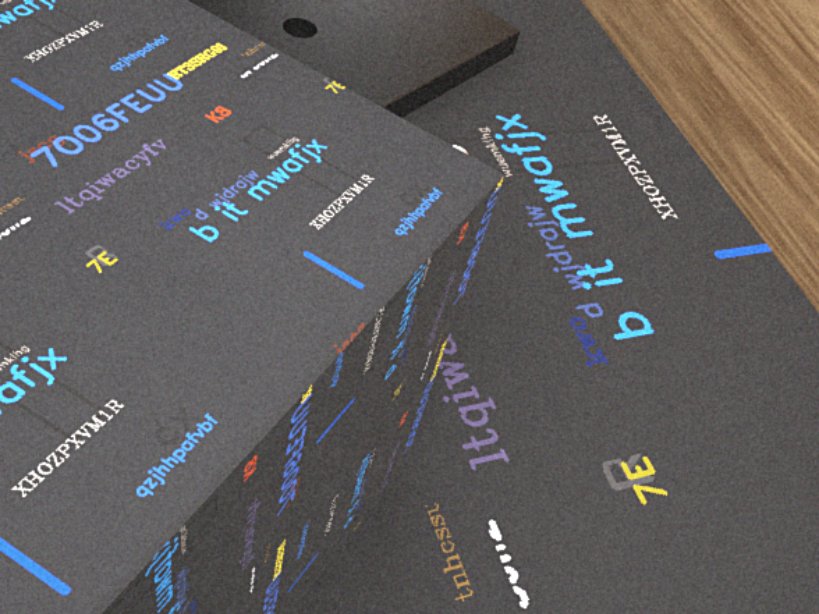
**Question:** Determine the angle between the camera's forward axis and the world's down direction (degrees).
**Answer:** 42 deg

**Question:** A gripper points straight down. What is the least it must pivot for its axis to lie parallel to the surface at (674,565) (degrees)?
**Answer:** 90 deg

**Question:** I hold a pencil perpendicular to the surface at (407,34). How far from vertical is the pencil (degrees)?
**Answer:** 0 deg

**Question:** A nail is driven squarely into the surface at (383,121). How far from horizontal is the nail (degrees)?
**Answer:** 90 deg

